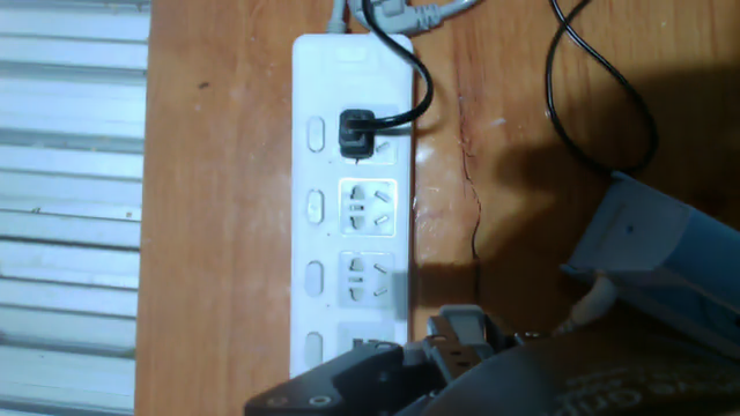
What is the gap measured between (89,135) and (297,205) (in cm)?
16.0

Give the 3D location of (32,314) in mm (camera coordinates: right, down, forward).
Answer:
(-237, 72, 360)

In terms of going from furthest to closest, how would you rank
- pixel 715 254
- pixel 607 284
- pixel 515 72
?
pixel 515 72
pixel 607 284
pixel 715 254

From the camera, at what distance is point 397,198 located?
0.300 meters

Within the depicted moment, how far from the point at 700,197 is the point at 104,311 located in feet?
1.271

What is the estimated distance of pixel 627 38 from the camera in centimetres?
31.5

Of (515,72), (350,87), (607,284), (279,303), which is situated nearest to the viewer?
(607,284)

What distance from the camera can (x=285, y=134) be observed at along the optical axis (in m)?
0.335

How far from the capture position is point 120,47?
346 mm

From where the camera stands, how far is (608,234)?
28.9 centimetres

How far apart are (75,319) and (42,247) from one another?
0.054 m

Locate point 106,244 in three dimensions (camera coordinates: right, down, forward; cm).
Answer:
(-18.2, 2.3, 35.3)

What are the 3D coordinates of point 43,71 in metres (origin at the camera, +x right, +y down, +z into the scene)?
(-0.224, -0.093, 0.352)

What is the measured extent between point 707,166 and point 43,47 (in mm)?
431

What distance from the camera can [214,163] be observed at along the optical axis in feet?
1.118

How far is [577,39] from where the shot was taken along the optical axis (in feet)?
1.034

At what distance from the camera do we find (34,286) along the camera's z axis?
0.359 m

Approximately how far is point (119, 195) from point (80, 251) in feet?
0.155

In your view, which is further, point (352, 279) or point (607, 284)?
point (352, 279)

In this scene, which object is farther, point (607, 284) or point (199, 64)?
point (199, 64)

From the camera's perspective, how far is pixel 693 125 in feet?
1.027

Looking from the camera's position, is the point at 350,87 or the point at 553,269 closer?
the point at 350,87

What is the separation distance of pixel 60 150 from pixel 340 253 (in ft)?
0.683
